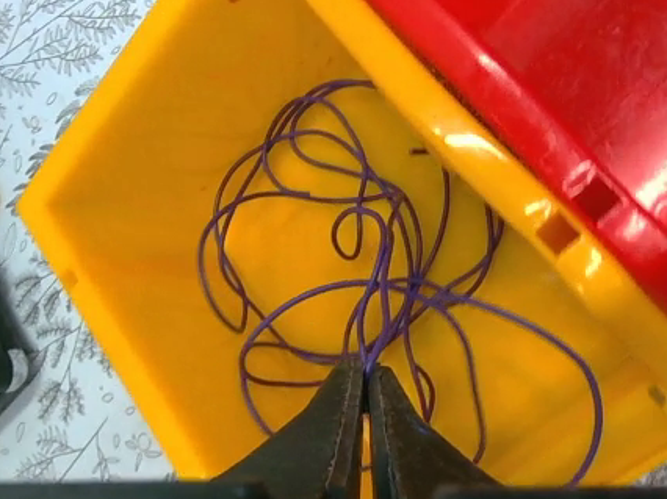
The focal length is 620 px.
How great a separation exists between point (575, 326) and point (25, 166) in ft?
0.91

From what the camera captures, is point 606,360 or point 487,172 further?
point 606,360

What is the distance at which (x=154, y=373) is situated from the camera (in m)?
0.17

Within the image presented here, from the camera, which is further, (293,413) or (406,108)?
(293,413)

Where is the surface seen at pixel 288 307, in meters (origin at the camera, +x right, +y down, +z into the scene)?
(-0.016, 0.021, 0.223)

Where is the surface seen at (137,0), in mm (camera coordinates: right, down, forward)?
(-88, -111, 291)

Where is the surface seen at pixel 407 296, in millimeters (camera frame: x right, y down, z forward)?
(26, 16, 209)

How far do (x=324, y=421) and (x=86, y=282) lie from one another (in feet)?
0.37

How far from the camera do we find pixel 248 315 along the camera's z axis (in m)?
0.22

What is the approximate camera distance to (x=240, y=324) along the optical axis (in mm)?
217

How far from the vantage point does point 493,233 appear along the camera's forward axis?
7.91 inches

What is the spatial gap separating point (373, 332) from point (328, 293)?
0.078ft

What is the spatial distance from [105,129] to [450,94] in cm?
10.7

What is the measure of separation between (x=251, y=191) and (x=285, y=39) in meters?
0.06

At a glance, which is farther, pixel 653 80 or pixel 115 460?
pixel 115 460

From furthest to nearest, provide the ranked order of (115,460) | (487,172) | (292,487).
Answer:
(115,460) > (487,172) > (292,487)

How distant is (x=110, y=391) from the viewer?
0.953 feet

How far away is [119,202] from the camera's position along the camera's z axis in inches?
8.15

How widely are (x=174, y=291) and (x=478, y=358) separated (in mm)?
103

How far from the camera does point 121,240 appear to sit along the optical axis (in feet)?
0.67

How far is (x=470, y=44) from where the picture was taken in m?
0.13

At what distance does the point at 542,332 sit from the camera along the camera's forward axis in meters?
0.18

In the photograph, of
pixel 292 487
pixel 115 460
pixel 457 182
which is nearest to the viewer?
pixel 292 487
